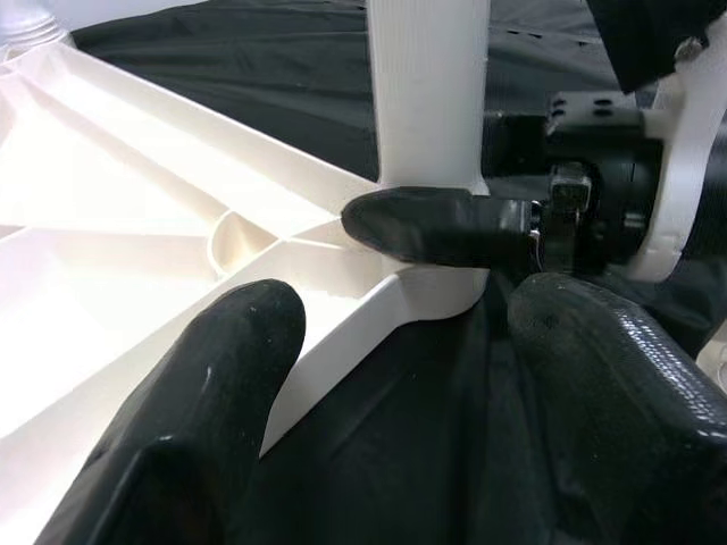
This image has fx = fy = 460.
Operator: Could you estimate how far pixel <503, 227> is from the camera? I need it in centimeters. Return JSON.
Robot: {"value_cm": 14.8}
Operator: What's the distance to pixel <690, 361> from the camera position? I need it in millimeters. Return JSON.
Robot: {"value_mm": 62}
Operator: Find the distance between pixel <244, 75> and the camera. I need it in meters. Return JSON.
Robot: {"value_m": 0.406}
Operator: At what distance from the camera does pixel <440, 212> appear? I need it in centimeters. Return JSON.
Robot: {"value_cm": 15.3}
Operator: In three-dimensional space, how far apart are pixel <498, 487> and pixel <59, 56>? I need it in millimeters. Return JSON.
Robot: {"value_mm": 439}
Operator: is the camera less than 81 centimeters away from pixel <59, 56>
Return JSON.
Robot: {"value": true}
